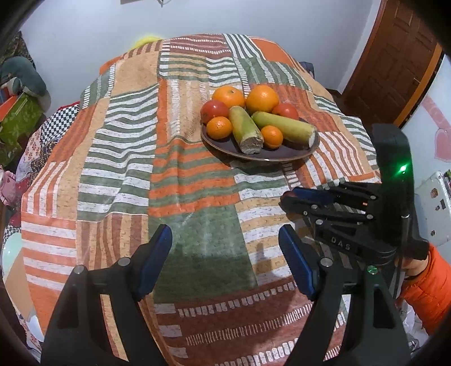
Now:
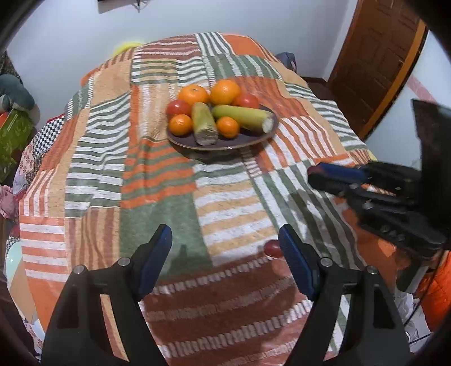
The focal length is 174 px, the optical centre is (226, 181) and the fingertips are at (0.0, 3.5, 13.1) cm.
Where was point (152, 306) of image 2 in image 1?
[189, 328]
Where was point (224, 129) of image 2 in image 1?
[270, 139]
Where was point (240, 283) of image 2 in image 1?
[284, 301]
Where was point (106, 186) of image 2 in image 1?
[130, 189]
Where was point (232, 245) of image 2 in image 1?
[278, 263]
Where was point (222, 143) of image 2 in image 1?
[266, 153]
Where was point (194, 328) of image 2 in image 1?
[233, 349]
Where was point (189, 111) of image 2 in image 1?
[227, 113]
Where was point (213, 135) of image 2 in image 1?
[259, 144]
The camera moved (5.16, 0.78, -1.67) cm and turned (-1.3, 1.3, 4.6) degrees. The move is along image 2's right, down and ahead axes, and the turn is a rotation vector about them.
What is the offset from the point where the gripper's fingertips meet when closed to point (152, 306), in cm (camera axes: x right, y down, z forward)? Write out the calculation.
Match in image 1: (189, 328)
Lens distortion: too large to triangulate
Depth: about 13.1 cm
Right of the camera: about -7.6 cm
Down from the camera: about 12.8 cm
Offset = (right, down, depth) - fingertips = (-7.6, 12.8, 13.1) - (0.0, 3.5, 13.1) = (-7.6, 9.3, 0.0) cm
Between the fingers? no
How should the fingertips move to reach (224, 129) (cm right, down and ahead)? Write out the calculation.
Match in image 1: (270, 139)
Lens distortion: small
Without the rotation = (270, 139) rotated by (1.3, -1.3, -4.6) degrees = (262, 132)
Disparity in x = 262 - 224 = 38 px
Pixels from centre = 262 - 226 = 36 px
Depth = (focal length * move right - pixels from centre * move ahead) / disparity = (174 * 5.16 - 36 * (-1.67)) / 38 = (897.84 - (-60.12)) / 38 = 957.96 / 38 = 25.2 cm
Right of the camera: about -0.2 cm
Down from the camera: about -7.8 cm
Offset = (right, down, depth) - fingertips = (-0.2, -7.8, 25.2) - (0.0, 3.5, 13.1) = (-0.2, -11.3, 12.1) cm
Between the fingers? no
